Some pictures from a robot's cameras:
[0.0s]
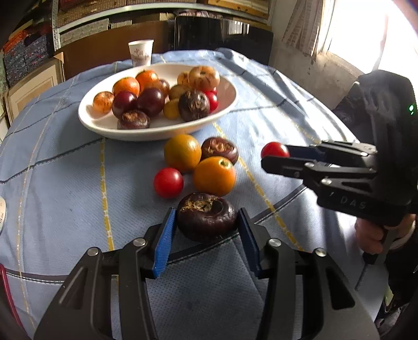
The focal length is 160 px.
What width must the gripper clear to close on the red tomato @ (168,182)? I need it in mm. 27
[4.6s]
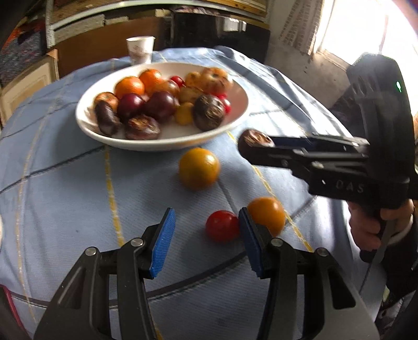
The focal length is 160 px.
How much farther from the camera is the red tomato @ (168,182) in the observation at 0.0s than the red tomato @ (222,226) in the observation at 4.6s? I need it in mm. 21
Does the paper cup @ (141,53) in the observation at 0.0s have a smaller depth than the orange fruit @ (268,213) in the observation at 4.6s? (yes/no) no
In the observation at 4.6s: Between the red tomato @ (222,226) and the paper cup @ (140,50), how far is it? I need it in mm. 436
